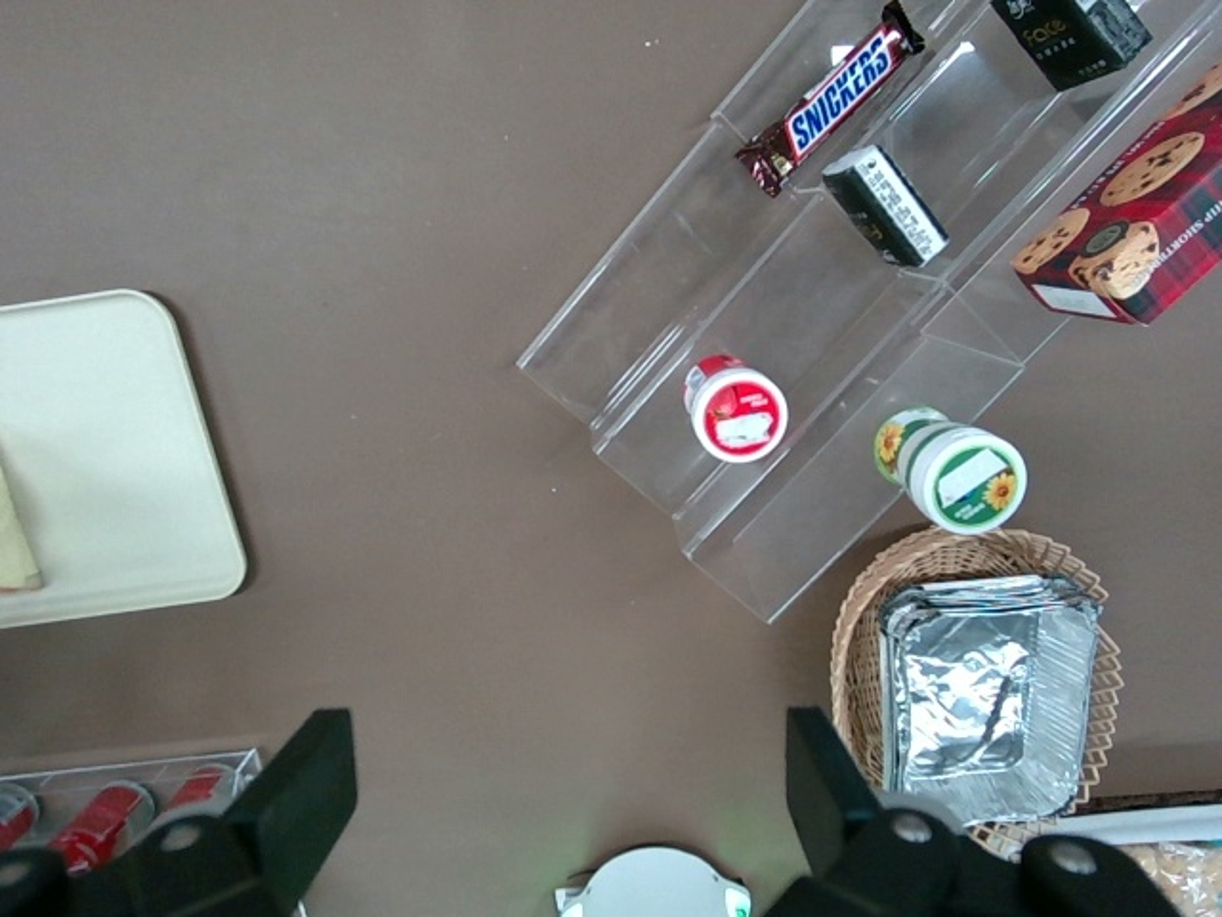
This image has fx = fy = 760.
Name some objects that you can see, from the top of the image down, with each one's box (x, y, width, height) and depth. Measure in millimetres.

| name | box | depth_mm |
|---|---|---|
| chocolate bar | [735, 0, 189, 197] | 472 |
| chocolate bar | [823, 145, 126, 122] | 407 |
| white red round container | [684, 353, 105, 109] | 392 |
| white green round container | [874, 409, 153, 126] | 380 |
| wicker basket | [831, 529, 292, 329] | 636 |
| foil package | [880, 575, 222, 250] | 607 |

